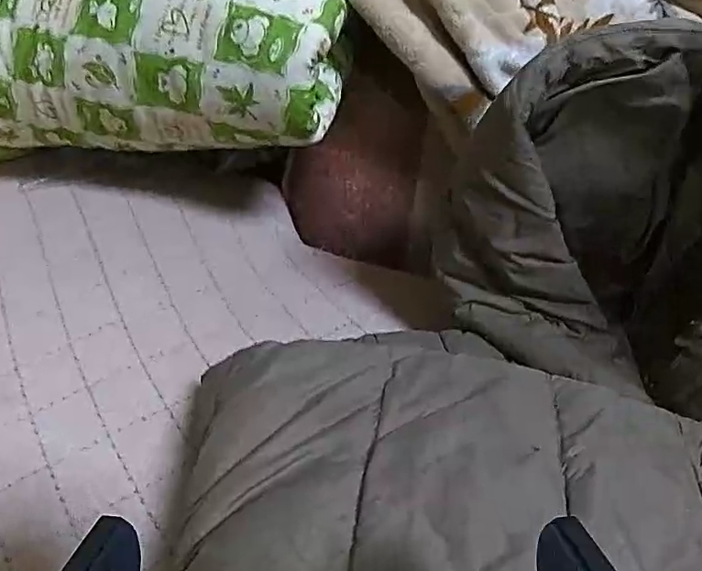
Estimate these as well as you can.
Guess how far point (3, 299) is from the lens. The depth at point (3, 299) is 30.3 centimeters.
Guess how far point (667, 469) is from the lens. The depth at point (667, 469) is 19.2 centimeters.
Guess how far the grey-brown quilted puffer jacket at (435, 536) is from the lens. The depth at the grey-brown quilted puffer jacket at (435, 536) is 16.0 centimeters.
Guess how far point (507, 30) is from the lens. The depth at point (507, 30) is 34.7 centimeters.
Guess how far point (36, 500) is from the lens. The depth at point (36, 500) is 20.7 centimeters.
